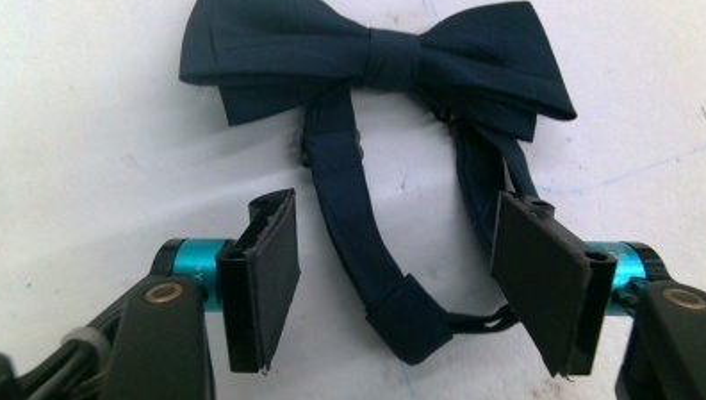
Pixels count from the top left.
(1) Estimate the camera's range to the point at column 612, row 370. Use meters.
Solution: 0.127
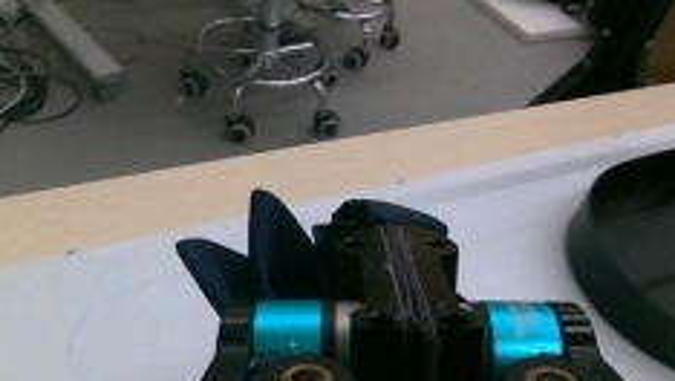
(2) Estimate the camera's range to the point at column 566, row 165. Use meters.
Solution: 0.448
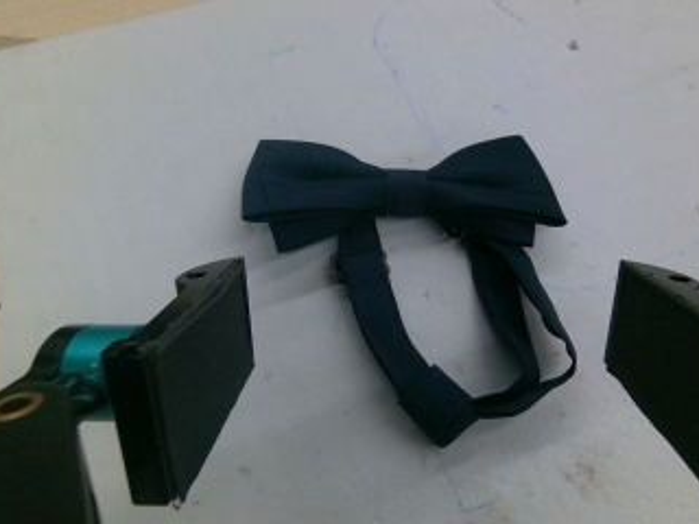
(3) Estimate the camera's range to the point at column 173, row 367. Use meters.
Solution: 0.072
